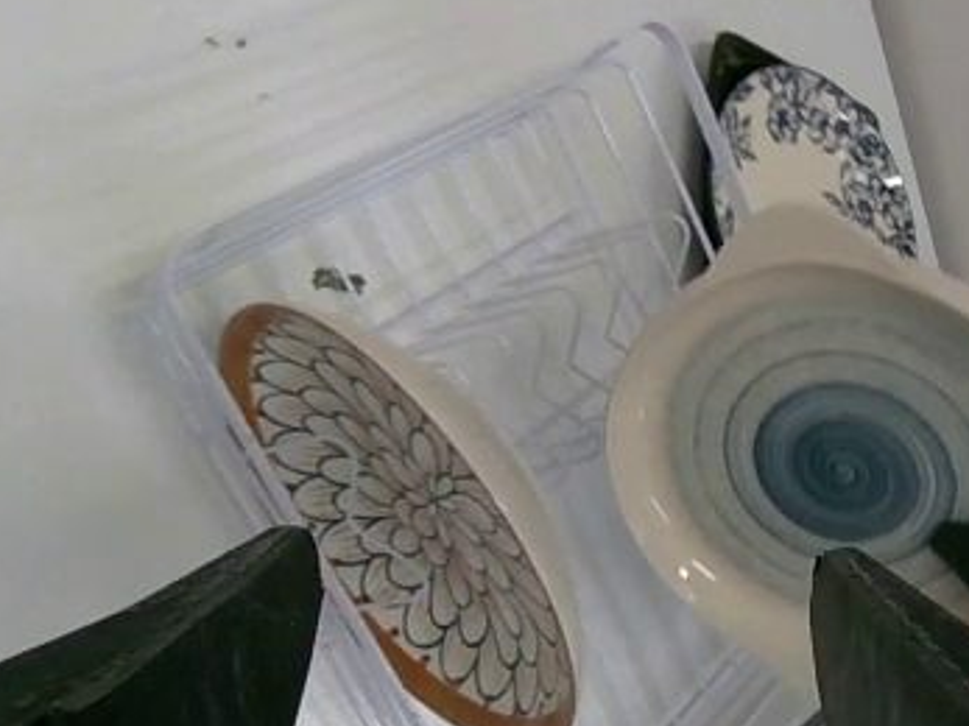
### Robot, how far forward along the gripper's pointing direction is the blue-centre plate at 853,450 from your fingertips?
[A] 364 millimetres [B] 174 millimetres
B

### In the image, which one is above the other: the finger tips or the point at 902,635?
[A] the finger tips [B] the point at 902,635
A

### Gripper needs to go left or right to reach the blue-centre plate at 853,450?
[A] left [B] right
B

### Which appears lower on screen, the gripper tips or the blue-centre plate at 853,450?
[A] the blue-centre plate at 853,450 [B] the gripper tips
B

